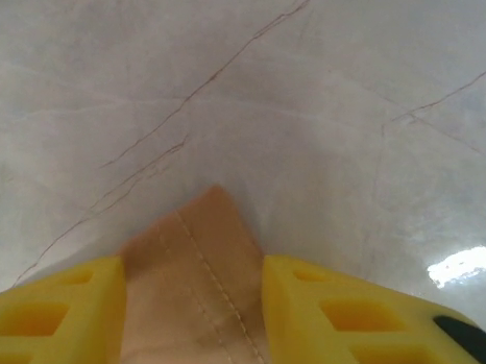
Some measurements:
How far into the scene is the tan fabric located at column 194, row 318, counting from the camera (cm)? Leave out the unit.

10.1

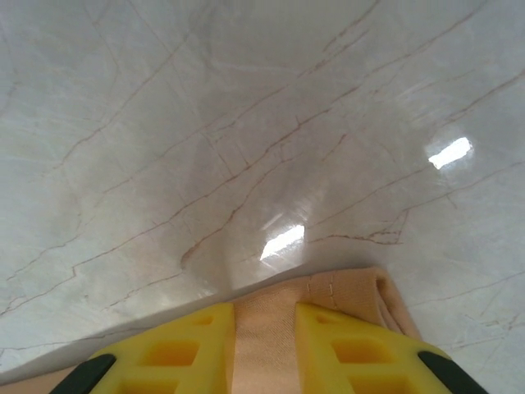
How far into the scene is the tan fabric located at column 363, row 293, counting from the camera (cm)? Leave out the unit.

8.0

